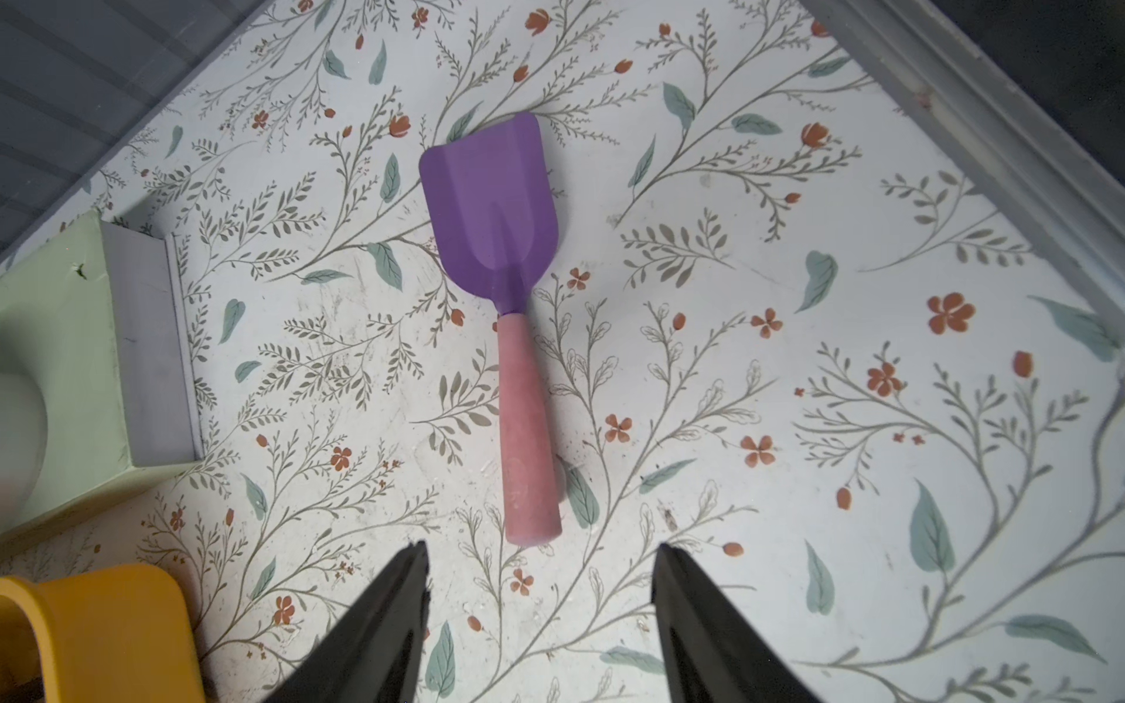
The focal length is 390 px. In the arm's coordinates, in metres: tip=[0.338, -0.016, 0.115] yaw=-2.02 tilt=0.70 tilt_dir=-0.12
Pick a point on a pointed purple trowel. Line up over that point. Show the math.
Pointed purple trowel: at (486, 186)
Where the gripper would land: (604, 498)
Gap right in the picture ~ -0.059 m
Gap up in the picture ~ 0.152 m
Picture right, in the arm's axes = (cos(yaw), sin(yaw)) = (cos(-2.02), sin(-2.02)) = (-0.434, -0.901)
Picture up, in the arm's axes = (-sin(yaw), cos(yaw)) = (0.901, -0.434)
Move = gap right * picture right + gap up * picture up = -0.059 * (-0.434, -0.901) + 0.152 * (0.901, -0.434) = (0.163, -0.013) m
Goal = tip + move = (0.338, -0.016) + (0.163, -0.013) = (0.501, -0.029) m
Length of the move = sqrt(0.163**2 + (-0.013)**2) = 0.164 m
Lined up to begin with (within 0.02 m)? 0.164 >= 0.02, so no
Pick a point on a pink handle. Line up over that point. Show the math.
Pink handle: at (533, 525)
Where the gripper would land: (604, 498)
Gap right in the picture ~ -0.026 m
Gap up in the picture ~ -0.007 m
Picture right, in the arm's axes = (cos(yaw), sin(yaw)) = (cos(-2.02), sin(-2.02)) = (-0.434, -0.901)
Picture up, in the arm's axes = (-sin(yaw), cos(yaw)) = (0.901, -0.434)
Move = gap right * picture right + gap up * picture up = -0.026 * (-0.434, -0.901) + (-0.007) * (0.901, -0.434) = (0.005, 0.026) m
Goal = tip + move = (0.338, -0.016) + (0.005, 0.026) = (0.343, 0.010) m
Length of the move = sqrt(0.005**2 + 0.026**2) = 0.026 m
Lined up to begin with (within 0.02 m)? 0.026 >= 0.02, so no
